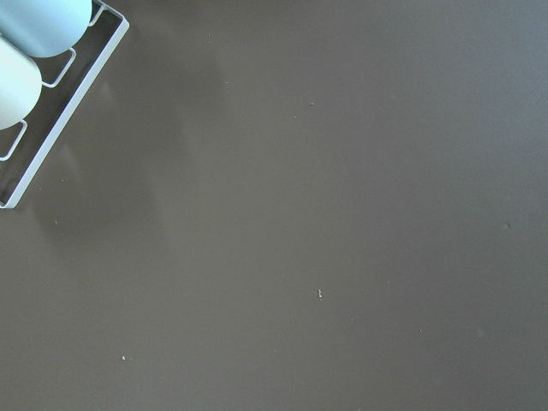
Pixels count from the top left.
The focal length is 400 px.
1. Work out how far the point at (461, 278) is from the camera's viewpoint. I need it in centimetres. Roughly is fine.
Approximately 40 centimetres.
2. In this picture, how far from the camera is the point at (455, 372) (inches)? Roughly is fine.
Approximately 16 inches.
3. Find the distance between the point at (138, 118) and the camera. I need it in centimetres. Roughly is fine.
Approximately 40 centimetres.
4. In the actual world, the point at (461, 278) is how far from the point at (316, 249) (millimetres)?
Approximately 148 millimetres.
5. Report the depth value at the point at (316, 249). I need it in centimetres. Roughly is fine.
Approximately 40 centimetres.
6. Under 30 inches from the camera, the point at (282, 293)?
Yep.
